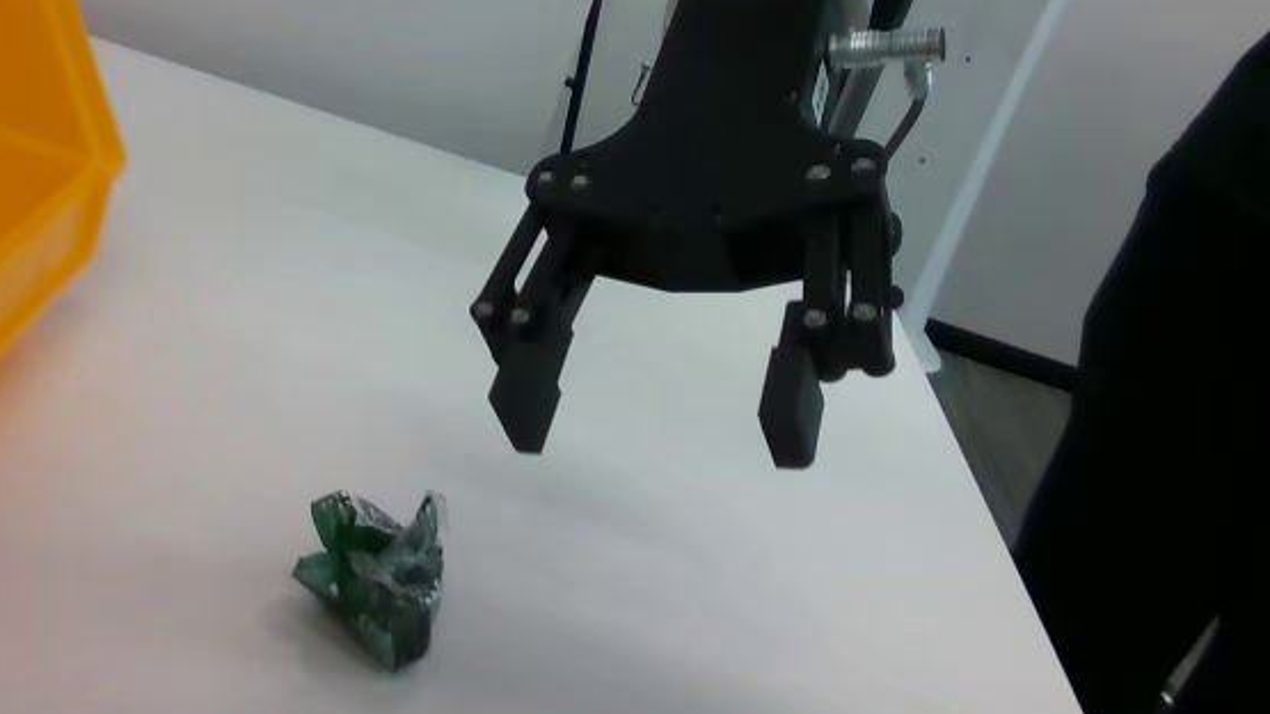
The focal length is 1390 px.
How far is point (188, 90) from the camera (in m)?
0.741
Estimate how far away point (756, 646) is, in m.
0.439
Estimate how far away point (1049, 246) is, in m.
2.693
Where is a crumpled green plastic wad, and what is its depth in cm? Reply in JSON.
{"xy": [374, 575], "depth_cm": 37.1}
